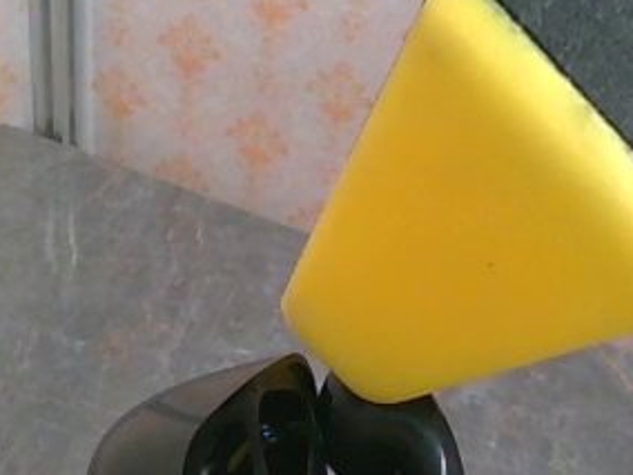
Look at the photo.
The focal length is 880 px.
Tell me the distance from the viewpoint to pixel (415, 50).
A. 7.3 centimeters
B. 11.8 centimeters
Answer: A
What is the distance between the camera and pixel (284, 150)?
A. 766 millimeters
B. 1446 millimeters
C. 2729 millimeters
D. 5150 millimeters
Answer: A
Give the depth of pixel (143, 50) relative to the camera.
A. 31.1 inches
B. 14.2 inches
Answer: A
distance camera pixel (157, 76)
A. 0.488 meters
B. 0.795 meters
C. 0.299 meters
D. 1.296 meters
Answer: B
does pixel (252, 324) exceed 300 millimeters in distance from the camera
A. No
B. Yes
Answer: B
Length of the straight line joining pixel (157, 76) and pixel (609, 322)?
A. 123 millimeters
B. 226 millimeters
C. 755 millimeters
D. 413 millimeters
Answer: C
